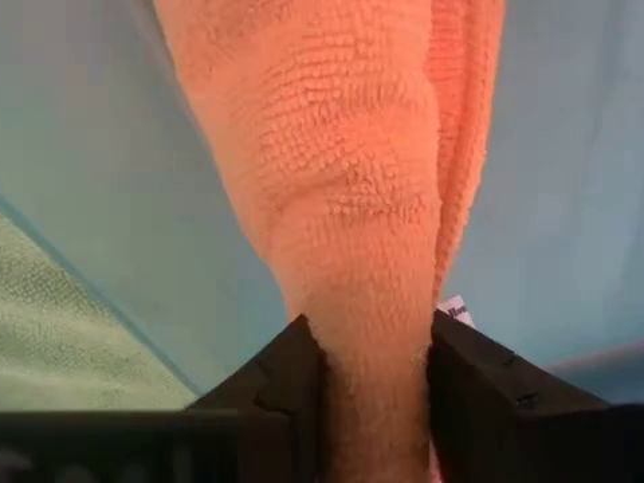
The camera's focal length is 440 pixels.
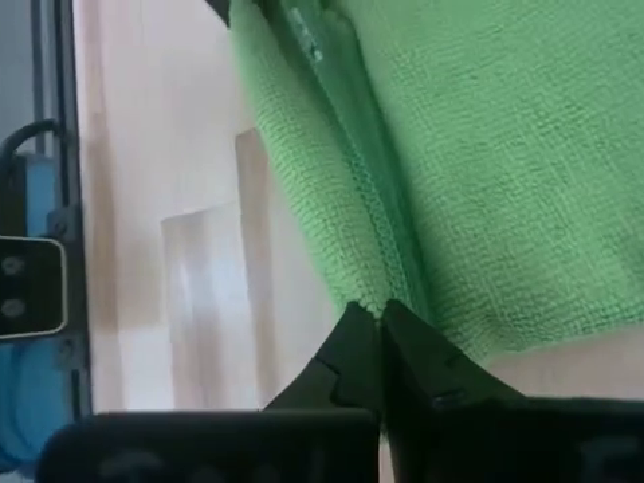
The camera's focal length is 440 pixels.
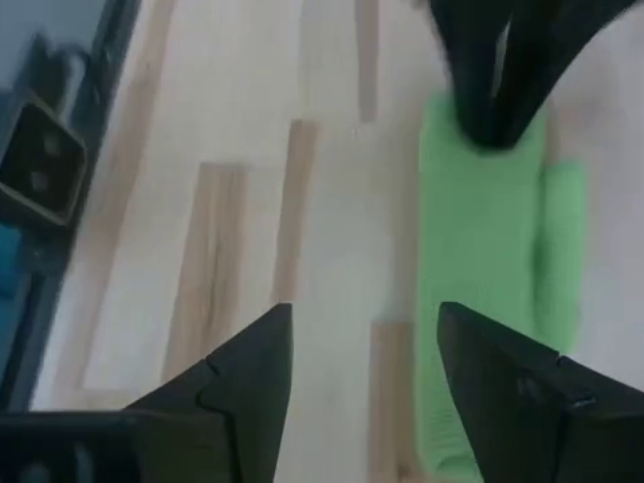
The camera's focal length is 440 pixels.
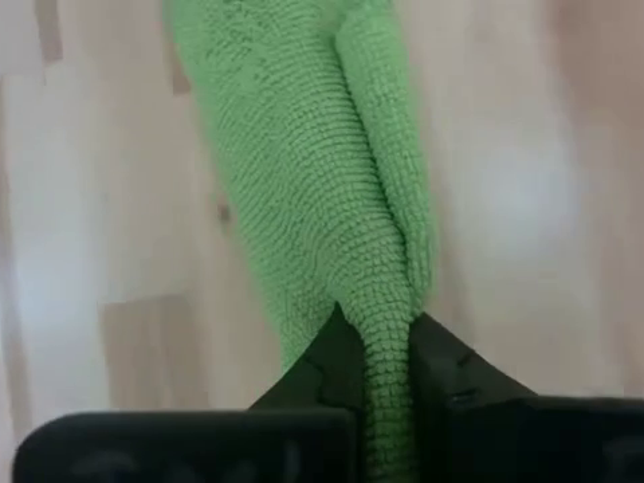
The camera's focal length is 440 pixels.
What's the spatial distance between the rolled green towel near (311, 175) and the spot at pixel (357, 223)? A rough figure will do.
17 mm.

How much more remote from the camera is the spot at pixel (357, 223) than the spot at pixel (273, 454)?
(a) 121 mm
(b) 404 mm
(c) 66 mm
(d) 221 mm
c

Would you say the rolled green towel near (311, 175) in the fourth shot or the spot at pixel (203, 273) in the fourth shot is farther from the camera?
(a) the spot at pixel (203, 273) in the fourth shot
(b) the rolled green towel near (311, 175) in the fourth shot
a

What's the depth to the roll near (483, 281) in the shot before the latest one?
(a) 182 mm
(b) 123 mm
a

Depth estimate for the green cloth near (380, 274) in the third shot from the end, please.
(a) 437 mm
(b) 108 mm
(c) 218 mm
b

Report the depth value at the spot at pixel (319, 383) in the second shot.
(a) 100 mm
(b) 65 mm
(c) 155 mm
b

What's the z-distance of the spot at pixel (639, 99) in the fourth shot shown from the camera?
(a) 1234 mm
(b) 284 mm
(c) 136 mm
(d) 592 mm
c

